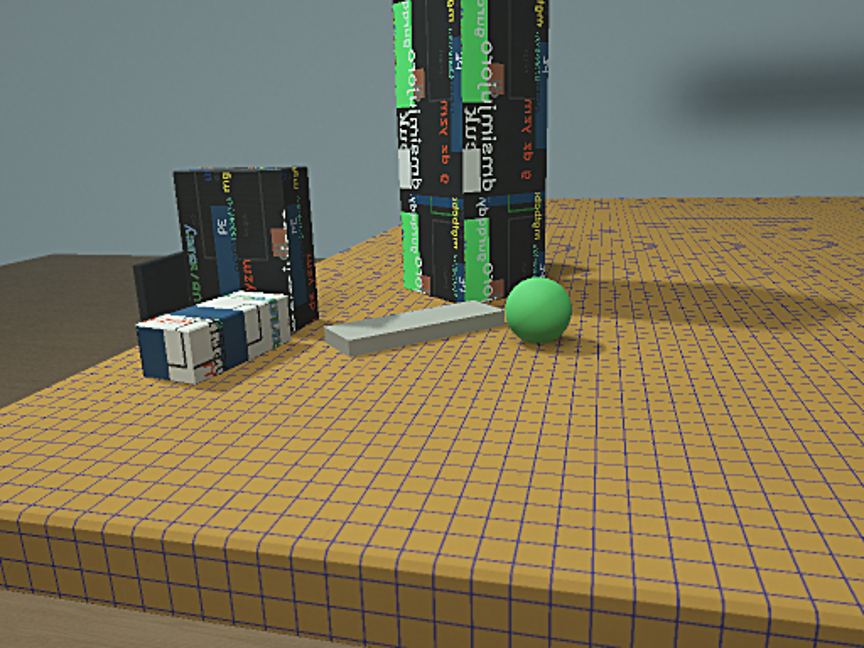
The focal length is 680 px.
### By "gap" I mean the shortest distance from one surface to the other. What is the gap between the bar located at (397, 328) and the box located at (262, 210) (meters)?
0.03 meters

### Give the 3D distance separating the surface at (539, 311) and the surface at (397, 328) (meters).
0.08 meters

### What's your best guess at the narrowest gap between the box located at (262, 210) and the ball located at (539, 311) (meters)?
0.12 meters

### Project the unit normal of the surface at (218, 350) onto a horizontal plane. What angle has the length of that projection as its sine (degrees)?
90°

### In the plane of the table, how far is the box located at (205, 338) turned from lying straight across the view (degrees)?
65°

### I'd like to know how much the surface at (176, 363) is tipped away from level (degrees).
90°

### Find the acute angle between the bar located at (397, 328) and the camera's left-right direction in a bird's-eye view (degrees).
32°

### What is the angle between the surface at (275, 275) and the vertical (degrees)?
0°

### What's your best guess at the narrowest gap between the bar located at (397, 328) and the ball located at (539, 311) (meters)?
0.02 meters

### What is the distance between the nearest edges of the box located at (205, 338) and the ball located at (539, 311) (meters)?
0.12 meters

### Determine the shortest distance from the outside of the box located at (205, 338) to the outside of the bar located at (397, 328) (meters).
0.02 meters

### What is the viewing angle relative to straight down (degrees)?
74°

